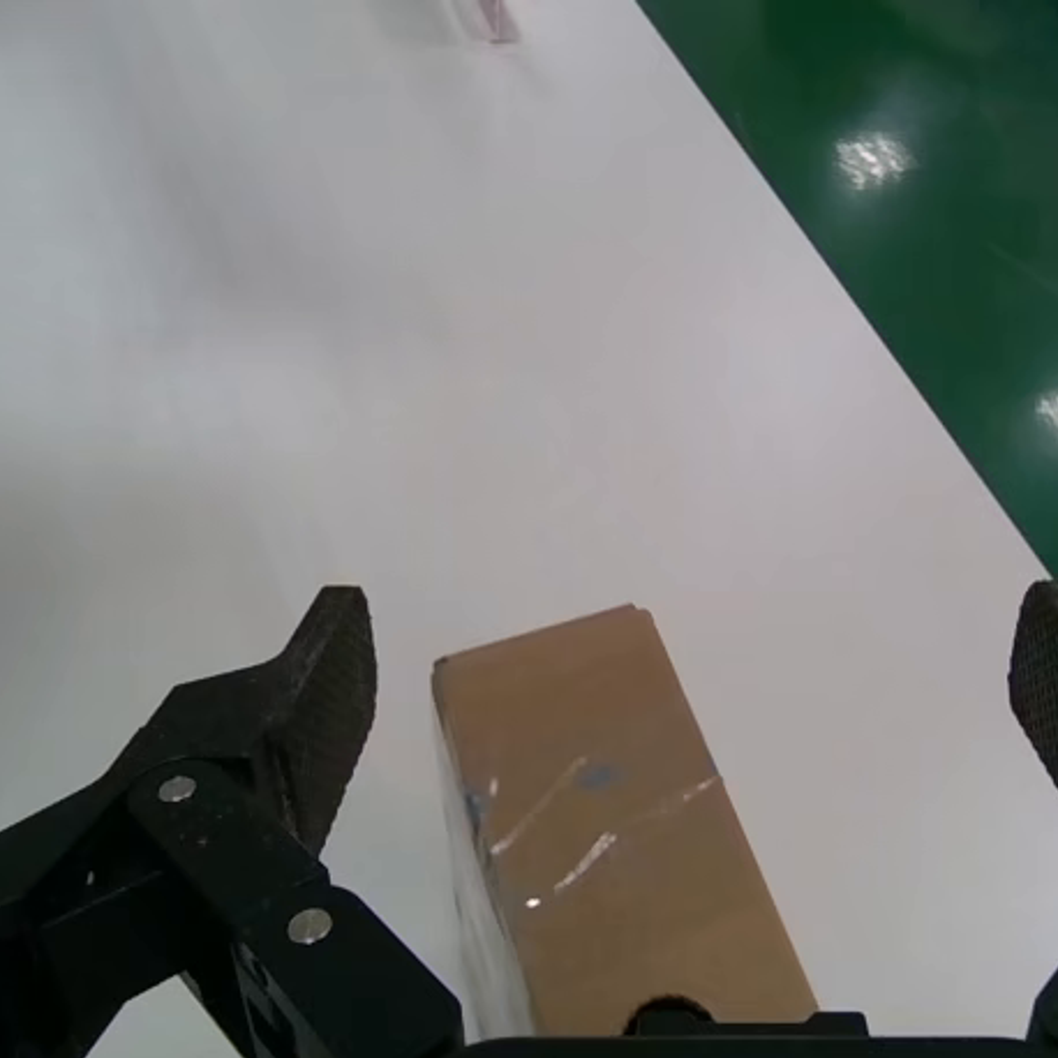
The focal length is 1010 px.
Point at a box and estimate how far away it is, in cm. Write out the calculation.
Pixel: (608, 809)
Edges: (594, 615), (645, 999)
Size in pixels = sqrt((645 - 594)^2 + (999 - 615)^2) = 387 px
Real size: about 7.9 cm
Distance from the camera = focal length * real size / size in pixels = 1010 * 7.9 / 387 = 20.6 cm
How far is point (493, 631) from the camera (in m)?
0.493
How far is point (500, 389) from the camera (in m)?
0.582
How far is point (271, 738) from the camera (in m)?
0.110
